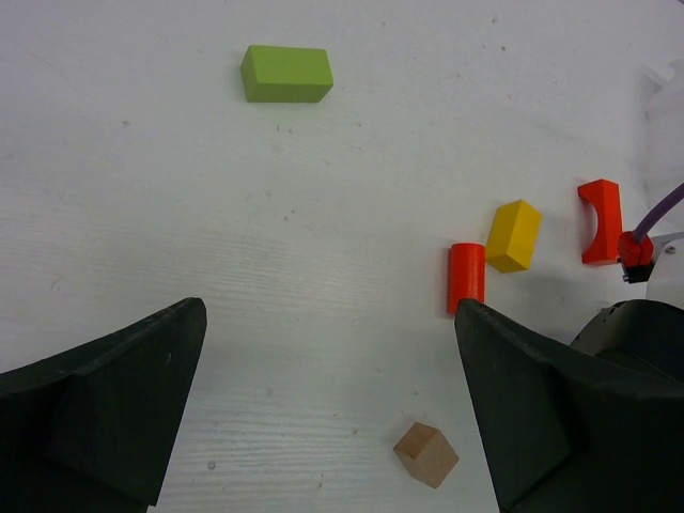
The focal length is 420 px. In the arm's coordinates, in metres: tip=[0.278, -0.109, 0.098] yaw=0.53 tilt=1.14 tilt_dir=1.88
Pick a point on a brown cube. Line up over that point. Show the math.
Brown cube: at (423, 449)
Spot straight below the gripper: (259, 341)
Error right in the picture: about 0.095 m
Error up in the picture: about -0.061 m
Picture right, in the arm's axes = (cos(yaw), sin(yaw)) = (cos(0.53), sin(0.53)) = (0.863, 0.506)
Picture up, in the arm's axes = (-sin(yaw), cos(yaw)) = (-0.506, 0.863)
Move = error right * picture right + error up * picture up = 0.095 * (0.863, 0.506) + (-0.061) * (-0.506, 0.863) = (0.113, -0.005) m
New position = tip + move = (0.278, -0.109) + (0.113, -0.005) = (0.391, -0.114) m
Distance to move = sqrt(0.113^2 + (-0.005)^2) = 0.113 m
Already lined up (within 0.02 m)? 0.113 >= 0.02, so no
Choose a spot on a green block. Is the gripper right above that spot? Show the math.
Green block: at (279, 74)
Spot straight below the gripper: (259, 341)
Error right in the picture: about -0.004 m
Error up in the picture: about 0.150 m
Picture right, in the arm's axes = (cos(yaw), sin(yaw)) = (cos(0.53), sin(0.53)) = (0.863, 0.506)
Picture up, in the arm's axes = (-sin(yaw), cos(yaw)) = (-0.506, 0.863)
Move = error right * picture right + error up * picture up = -0.004 * (0.863, 0.506) + 0.150 * (-0.506, 0.863) = (-0.079, 0.127) m
New position = tip + move = (0.278, -0.109) + (-0.079, 0.127) = (0.199, 0.018) m
Distance to move = sqrt((-0.079)^2 + 0.127^2) = 0.150 m
Lined up (within 0.02 m)? 0.150 >= 0.02, so no
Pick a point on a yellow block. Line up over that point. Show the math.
Yellow block: at (516, 223)
Spot straight below the gripper: (259, 341)
Error right in the picture: about 0.180 m
Error up in the picture: about 0.087 m
Picture right, in the arm's axes = (cos(yaw), sin(yaw)) = (cos(0.53), sin(0.53)) = (0.863, 0.506)
Picture up, in the arm's axes = (-sin(yaw), cos(yaw)) = (-0.506, 0.863)
Move = error right * picture right + error up * picture up = 0.180 * (0.863, 0.506) + 0.087 * (-0.506, 0.863) = (0.111, 0.166) m
New position = tip + move = (0.278, -0.109) + (0.111, 0.166) = (0.389, 0.057) m
Distance to move = sqrt(0.111^2 + 0.166^2) = 0.200 m
Already lined up (within 0.02 m)? 0.200 >= 0.02, so no
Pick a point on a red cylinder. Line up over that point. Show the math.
Red cylinder: at (466, 257)
Spot straight below the gripper: (259, 341)
Error right in the picture: about 0.138 m
Error up in the picture: about 0.059 m
Picture right, in the arm's axes = (cos(yaw), sin(yaw)) = (cos(0.53), sin(0.53)) = (0.863, 0.506)
Picture up, in the arm's axes = (-sin(yaw), cos(yaw)) = (-0.506, 0.863)
Move = error right * picture right + error up * picture up = 0.138 * (0.863, 0.506) + 0.059 * (-0.506, 0.863) = (0.089, 0.121) m
New position = tip + move = (0.278, -0.109) + (0.089, 0.121) = (0.367, 0.012) m
Distance to move = sqrt(0.089^2 + 0.121^2) = 0.150 m
Already lined up (within 0.02 m)? 0.150 >= 0.02, so no
